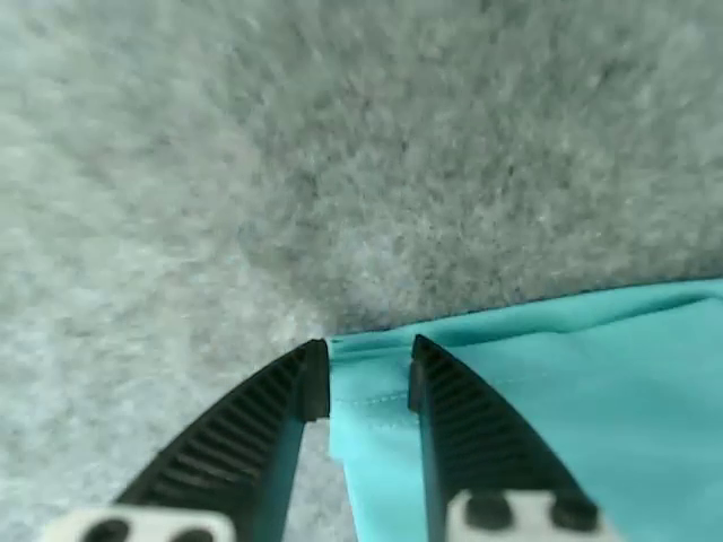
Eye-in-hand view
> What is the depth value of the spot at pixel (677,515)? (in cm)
16.3 cm
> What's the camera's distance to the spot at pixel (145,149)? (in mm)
114 mm
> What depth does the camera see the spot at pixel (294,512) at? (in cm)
16.0 cm
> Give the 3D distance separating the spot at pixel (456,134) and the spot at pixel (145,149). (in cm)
7.0 cm
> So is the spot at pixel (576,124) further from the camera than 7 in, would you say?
no
